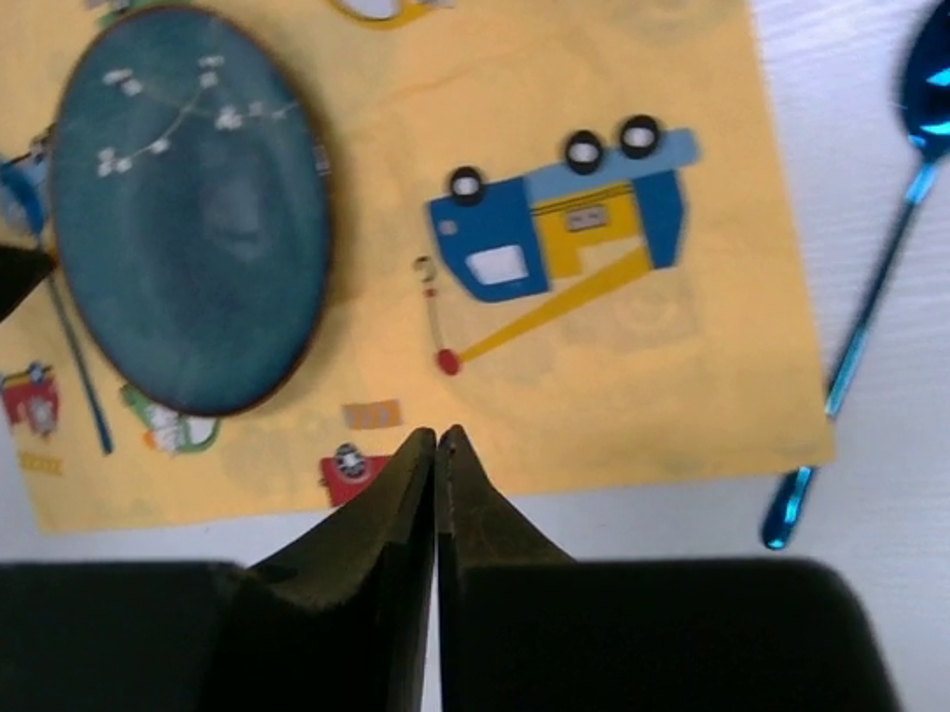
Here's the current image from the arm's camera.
How far does the hand have to reach forward to get level with the spoon at (891, 256)? No need to be exact. If it isn't there, say "unknown". Answer: 96 mm
How far is the fingertip position from the plate at (188, 214)? No need to be exact. If it isn't there, say "unknown". Answer: 295 mm
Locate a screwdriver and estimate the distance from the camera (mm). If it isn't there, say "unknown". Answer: unknown
